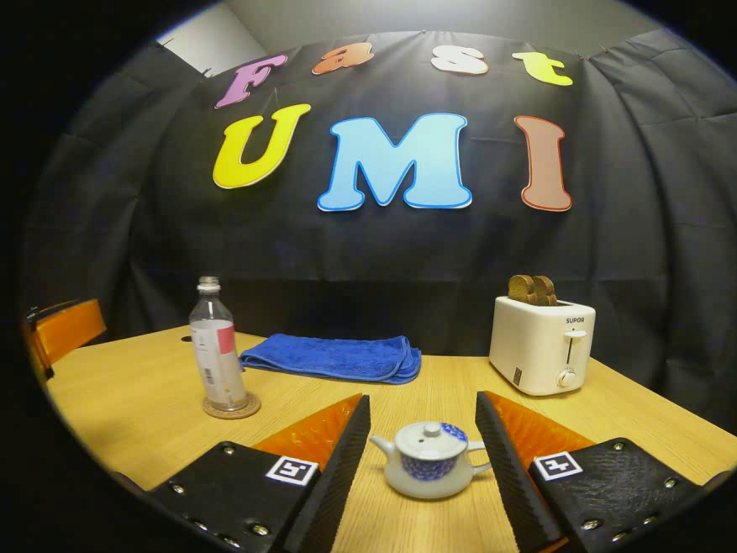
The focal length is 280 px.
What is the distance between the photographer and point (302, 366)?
1.573ft

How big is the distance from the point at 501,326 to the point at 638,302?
0.451 m

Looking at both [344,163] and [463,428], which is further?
[344,163]

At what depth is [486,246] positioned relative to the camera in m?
0.558

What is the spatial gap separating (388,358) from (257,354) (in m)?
0.264

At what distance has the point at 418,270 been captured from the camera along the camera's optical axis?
0.589 m

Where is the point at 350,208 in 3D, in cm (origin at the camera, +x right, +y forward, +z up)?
(-4.5, 61.1, 18.0)

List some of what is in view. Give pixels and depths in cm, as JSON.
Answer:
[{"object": "white plastic toaster", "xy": [543, 343], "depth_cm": 32.3}, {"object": "folded blue cloth towel", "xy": [333, 357], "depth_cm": 50.9}, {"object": "small white-and-blue ceramic teapot", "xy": [427, 460], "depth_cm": 15.7}]

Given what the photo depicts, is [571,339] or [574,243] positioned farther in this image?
[574,243]

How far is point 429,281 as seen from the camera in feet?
1.920

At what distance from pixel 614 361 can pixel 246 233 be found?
1081 mm

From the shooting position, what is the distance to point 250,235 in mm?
667

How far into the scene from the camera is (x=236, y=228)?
2.207 ft

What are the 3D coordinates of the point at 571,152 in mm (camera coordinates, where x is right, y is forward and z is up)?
(533, 506, 400)

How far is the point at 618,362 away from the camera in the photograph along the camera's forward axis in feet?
1.499

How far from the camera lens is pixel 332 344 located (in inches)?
23.35

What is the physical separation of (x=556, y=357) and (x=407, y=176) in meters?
0.525
